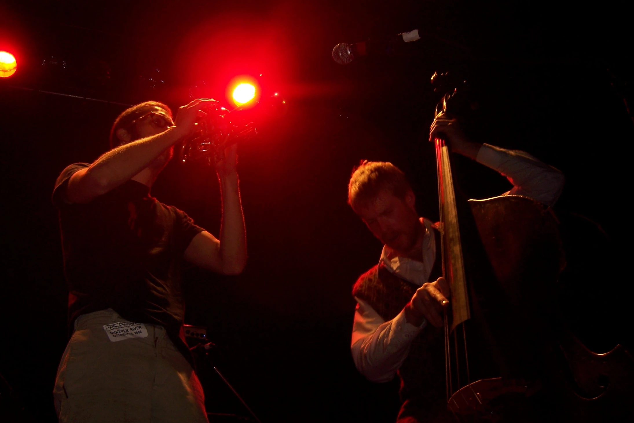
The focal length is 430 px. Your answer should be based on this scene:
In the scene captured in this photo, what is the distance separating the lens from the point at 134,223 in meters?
2.10

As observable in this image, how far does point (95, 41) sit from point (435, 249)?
3.13 metres

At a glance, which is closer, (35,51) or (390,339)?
(390,339)

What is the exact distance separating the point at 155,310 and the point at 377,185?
142cm

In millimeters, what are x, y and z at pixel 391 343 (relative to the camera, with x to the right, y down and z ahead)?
(358, 635, 2068)

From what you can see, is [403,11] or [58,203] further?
[403,11]

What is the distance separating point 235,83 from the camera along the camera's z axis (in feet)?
11.6

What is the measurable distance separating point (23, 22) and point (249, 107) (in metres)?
2.00

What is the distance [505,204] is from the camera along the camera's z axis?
1.67m

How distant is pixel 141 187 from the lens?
230cm

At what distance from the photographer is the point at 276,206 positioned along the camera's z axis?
4.91 meters

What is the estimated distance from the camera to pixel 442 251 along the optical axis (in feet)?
6.00

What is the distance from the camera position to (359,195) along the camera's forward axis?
8.54 feet

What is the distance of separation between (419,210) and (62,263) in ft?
11.5

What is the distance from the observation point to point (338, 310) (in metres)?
4.74

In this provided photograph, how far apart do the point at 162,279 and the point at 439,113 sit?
5.69 ft

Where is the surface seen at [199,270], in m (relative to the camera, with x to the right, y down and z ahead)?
(-1.29, 0.65, 4.67)

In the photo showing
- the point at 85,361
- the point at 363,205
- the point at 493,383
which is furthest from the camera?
the point at 363,205

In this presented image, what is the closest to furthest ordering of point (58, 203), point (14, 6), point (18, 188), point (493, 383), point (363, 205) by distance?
point (493, 383) → point (58, 203) → point (363, 205) → point (14, 6) → point (18, 188)

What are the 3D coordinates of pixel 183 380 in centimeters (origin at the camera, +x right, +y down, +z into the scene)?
(-55, 69, 175)

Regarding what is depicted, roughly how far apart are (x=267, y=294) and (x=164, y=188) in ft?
5.26

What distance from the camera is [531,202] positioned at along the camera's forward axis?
1637 millimetres

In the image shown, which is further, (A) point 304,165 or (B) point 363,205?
(A) point 304,165
